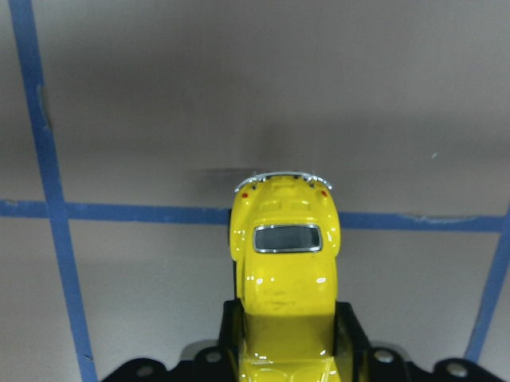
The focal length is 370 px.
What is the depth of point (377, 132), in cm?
18.0
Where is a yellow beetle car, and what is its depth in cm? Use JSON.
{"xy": [284, 236], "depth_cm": 14.5}
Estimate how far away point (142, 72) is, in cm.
17.1
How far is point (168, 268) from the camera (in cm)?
21.0
